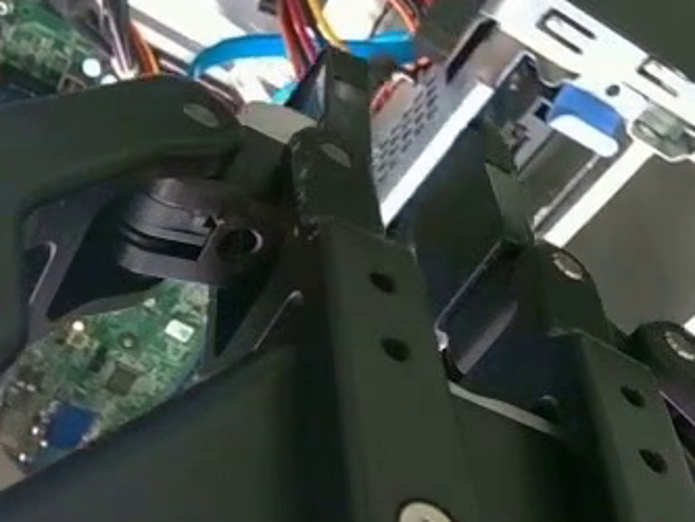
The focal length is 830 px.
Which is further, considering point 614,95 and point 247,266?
point 614,95

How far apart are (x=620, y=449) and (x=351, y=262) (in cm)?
3.5

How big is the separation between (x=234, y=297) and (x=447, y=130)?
4.26 inches

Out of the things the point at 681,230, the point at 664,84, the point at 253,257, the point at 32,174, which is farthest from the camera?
the point at 681,230

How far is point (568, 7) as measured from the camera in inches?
6.33

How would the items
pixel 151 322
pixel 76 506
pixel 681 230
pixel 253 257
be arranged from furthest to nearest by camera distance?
pixel 151 322 > pixel 681 230 > pixel 253 257 > pixel 76 506

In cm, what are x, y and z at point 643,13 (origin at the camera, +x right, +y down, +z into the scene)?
(5.8, -4.8, 15.6)

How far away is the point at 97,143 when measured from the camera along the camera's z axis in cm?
9.6

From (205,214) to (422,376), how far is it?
1.55 inches

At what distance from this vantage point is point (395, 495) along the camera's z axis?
69mm

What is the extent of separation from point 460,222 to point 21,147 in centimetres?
7.5

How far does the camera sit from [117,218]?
0.10 metres

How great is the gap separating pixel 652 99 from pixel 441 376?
11.5 cm

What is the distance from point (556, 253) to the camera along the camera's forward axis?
12.7cm

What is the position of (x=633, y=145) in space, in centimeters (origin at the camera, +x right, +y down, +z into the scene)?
(6.9, -2.8, 19.7)

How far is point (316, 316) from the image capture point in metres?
0.09

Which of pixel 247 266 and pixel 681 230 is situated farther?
pixel 681 230

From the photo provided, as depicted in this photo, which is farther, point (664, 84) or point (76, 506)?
point (664, 84)

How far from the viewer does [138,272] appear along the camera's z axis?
0.351ft

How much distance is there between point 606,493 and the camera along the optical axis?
0.275 feet

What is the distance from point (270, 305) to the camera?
0.335ft

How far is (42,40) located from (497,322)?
0.28 metres

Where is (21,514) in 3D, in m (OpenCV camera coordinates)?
(-0.024, 0.019, 0.063)
